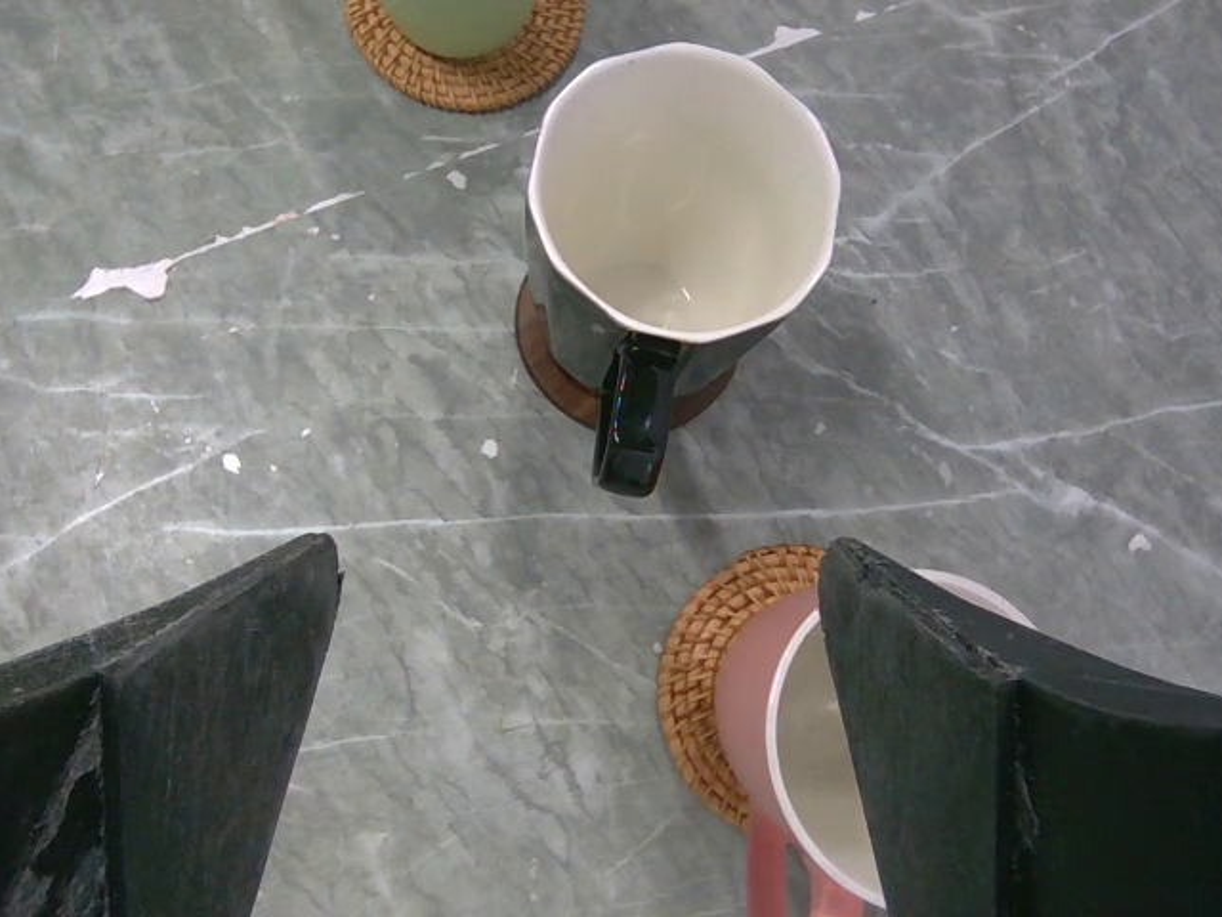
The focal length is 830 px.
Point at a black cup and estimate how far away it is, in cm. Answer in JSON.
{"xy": [684, 191], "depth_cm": 26.6}
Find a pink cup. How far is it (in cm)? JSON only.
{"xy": [770, 707], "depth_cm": 20.1}
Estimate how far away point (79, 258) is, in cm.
31.4
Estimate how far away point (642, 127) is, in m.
0.24
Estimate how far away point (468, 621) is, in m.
0.30
